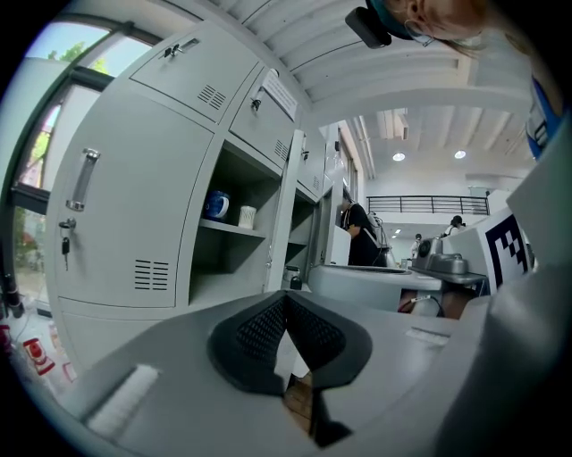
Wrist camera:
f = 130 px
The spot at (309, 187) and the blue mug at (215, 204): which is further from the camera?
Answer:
spot at (309, 187)
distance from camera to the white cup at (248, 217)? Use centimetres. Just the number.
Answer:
46.0
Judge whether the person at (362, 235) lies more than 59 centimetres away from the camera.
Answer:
yes
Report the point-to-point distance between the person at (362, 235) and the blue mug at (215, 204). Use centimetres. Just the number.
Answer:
121.5
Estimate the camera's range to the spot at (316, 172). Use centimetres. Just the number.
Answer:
71.0
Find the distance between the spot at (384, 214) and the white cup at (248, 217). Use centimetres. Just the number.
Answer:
648.9
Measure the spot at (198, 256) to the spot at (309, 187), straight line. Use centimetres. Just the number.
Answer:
67.2
